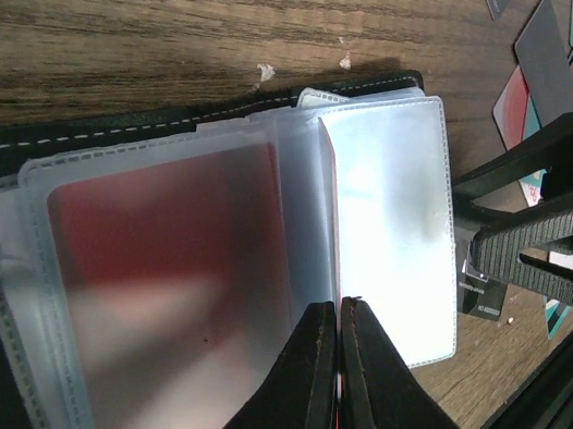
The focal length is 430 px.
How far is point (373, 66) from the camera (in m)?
0.157
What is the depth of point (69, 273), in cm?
8.8
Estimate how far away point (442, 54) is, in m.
0.187
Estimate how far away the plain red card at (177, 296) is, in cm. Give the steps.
Physical size ≈ 5.4 cm
Opposite edges: (71, 318), (287, 275)
Apparent size = √((287 - 71)² + (318 - 275)²) = 220 px
Distance from the camera = focal length · physical size / apparent size = 430 · 5.4 / 220 = 10.6 cm
